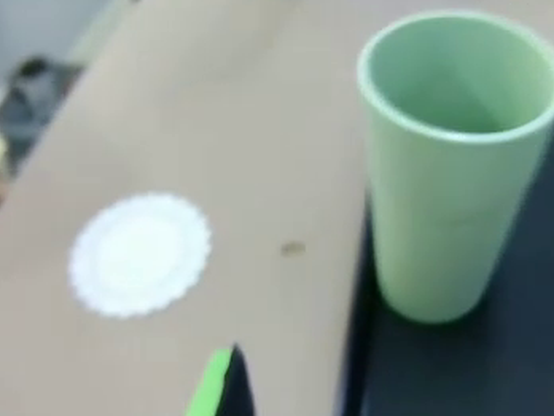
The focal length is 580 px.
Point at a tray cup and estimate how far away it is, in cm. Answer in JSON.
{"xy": [452, 163], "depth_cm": 21.8}
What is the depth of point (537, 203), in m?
0.388
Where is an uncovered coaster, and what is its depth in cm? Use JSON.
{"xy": [140, 251], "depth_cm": 37.0}
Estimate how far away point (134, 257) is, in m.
0.366
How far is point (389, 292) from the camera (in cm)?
32.9
